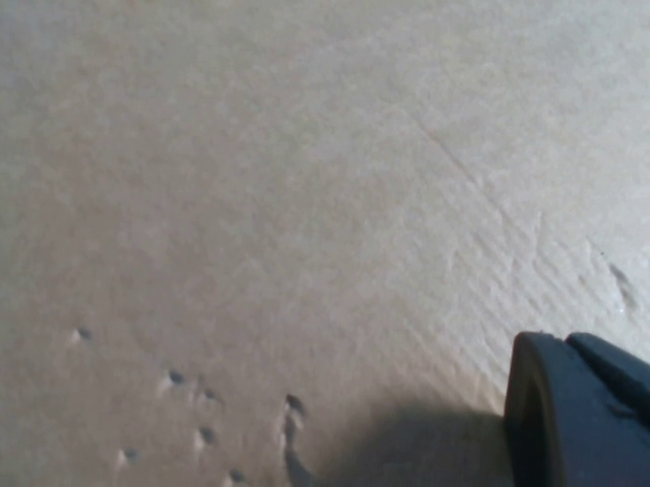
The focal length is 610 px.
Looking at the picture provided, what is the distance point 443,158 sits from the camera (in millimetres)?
142

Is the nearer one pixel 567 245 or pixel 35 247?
pixel 35 247

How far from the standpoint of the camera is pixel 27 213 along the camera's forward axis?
108mm

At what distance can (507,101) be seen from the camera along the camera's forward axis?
0.159 meters

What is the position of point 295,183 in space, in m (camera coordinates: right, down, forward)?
(-0.005, -0.014, 0.127)

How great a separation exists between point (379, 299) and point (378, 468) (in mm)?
31

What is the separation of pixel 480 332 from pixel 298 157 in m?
0.052

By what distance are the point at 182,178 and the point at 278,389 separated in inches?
1.79

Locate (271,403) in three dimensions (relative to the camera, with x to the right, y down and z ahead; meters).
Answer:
(-0.008, 0.025, 0.103)

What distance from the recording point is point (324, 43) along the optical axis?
5.93 inches

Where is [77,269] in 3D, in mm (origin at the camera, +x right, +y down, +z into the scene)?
(-41, 3, 105)

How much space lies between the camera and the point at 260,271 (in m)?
0.114

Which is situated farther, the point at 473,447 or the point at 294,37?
the point at 294,37

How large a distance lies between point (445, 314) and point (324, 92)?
5.8 cm

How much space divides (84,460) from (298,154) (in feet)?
0.234

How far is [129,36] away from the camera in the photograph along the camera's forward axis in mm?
135

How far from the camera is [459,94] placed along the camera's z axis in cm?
15.5

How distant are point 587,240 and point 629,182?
2.7cm

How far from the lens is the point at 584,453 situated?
7.8 centimetres

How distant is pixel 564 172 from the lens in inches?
5.95

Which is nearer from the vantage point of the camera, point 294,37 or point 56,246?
point 56,246
